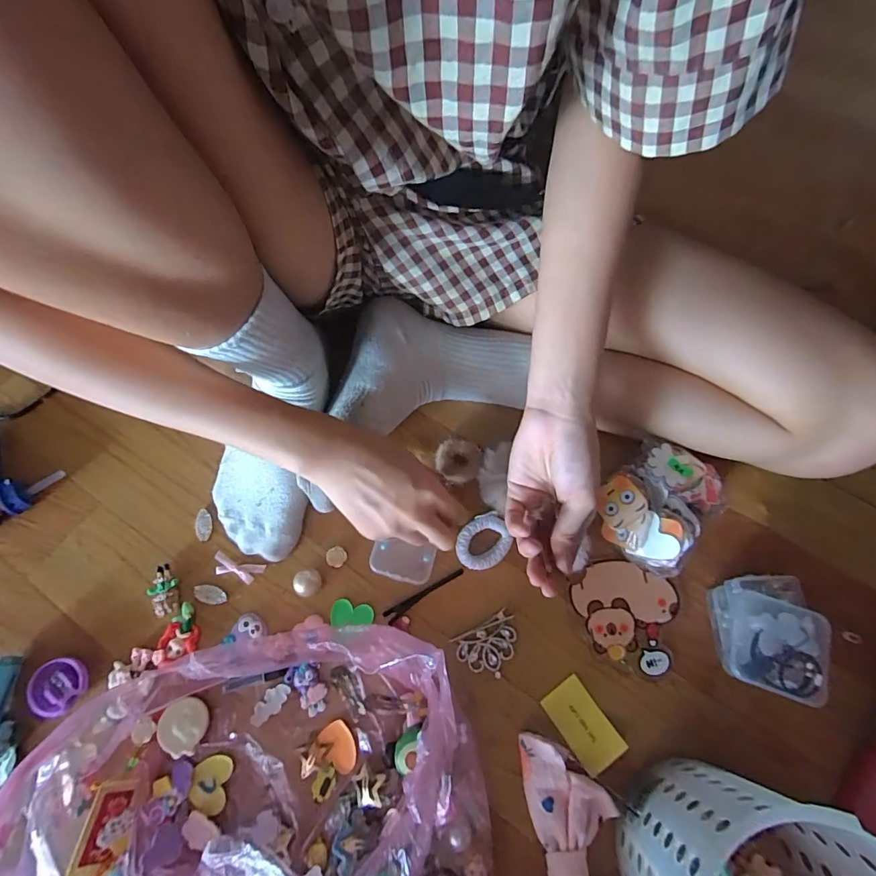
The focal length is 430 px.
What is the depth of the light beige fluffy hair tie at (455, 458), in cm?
42.0
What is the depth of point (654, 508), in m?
0.366
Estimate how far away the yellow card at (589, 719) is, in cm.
34.8
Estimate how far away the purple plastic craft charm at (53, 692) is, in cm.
34.4
